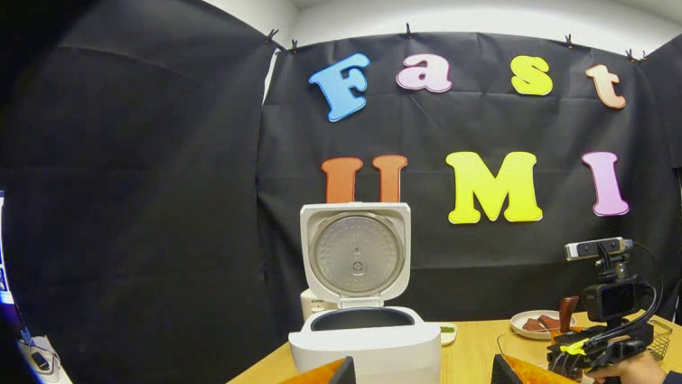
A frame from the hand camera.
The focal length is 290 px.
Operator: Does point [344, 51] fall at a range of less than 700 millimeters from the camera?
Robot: No
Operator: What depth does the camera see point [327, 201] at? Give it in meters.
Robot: Approx. 1.111 meters
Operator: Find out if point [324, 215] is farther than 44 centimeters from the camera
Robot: Yes
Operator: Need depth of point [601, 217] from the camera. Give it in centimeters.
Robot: Approx. 73.6 centimeters
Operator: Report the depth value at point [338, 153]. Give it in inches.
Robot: Approx. 45.1 inches
